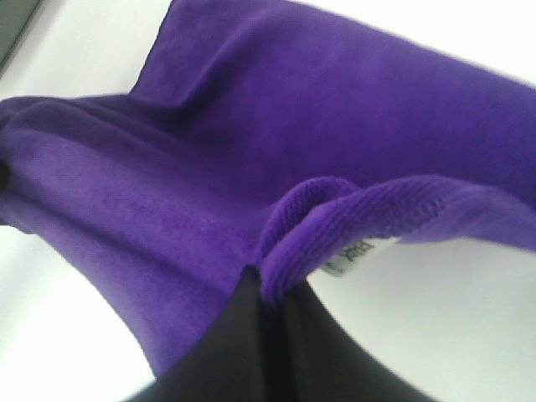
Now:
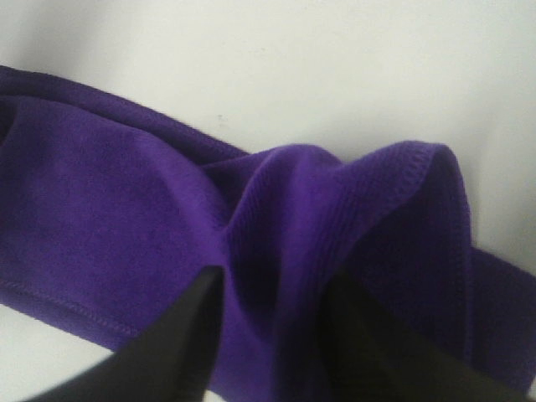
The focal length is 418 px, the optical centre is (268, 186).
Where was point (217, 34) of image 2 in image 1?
out of view
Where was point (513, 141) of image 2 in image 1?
out of view
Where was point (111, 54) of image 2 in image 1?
out of view
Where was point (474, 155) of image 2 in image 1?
out of view
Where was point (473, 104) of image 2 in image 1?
out of view
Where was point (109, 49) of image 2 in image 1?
out of view
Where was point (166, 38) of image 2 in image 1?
out of view
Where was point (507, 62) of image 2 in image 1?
out of view
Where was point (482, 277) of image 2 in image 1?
out of view
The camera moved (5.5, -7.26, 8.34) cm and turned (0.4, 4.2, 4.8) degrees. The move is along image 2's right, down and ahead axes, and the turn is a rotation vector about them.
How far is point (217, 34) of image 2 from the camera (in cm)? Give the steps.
Same point in image 1: out of view, so can't triangulate
Estimated depth ~ 19.5 cm
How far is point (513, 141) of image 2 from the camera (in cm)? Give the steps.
Same point in image 1: out of view, so can't triangulate
Estimated depth ~ 15.5 cm
